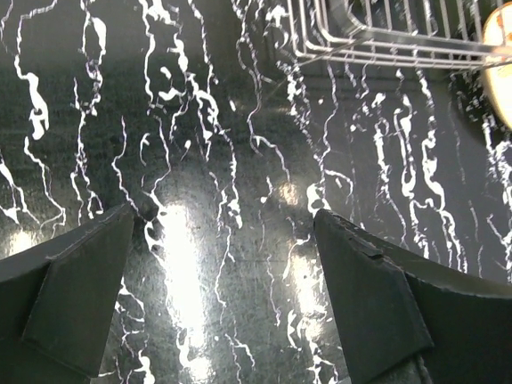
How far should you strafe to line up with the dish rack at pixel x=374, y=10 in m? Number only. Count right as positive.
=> 0.174
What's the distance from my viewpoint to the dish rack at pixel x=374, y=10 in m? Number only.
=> 0.412
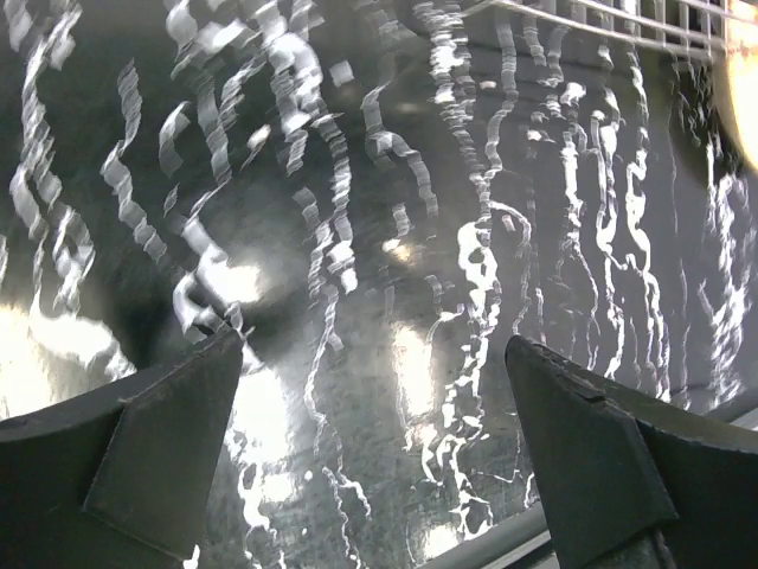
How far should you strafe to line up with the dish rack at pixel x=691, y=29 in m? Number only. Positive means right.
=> 0.269
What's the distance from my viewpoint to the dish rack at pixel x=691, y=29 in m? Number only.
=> 0.397
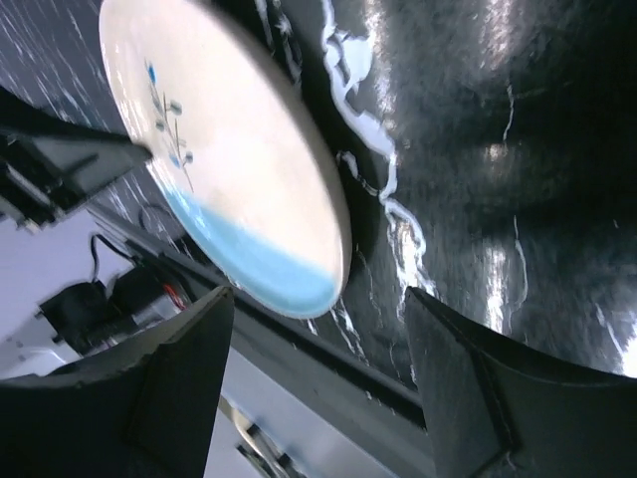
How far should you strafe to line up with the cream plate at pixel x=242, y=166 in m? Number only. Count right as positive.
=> -0.043
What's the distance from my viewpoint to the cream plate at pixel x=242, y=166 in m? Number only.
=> 0.217
